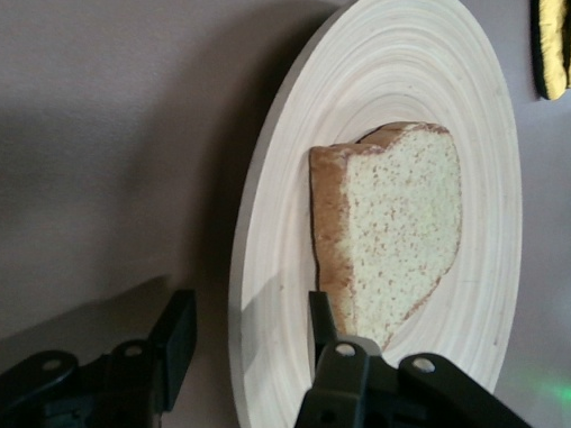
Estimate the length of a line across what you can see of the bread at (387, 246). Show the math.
Actual size ≈ 11.8 cm
Edge pixels: (382, 125), (391, 339)
Size in the image = sqrt((391 - 382)^2 + (339 - 125)^2) = 214 px
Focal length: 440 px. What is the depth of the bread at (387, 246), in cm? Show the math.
Distance = focal length * actual size / size in the image = 440 * 11.8 / 214 = 24.3 cm
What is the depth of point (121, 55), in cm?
16.1
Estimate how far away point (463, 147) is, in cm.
32.5
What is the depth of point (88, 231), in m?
0.15
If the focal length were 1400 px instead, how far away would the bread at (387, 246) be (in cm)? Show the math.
Distance = focal length * actual size / size in the image = 1400 * 11.8 / 214 = 77.2 cm
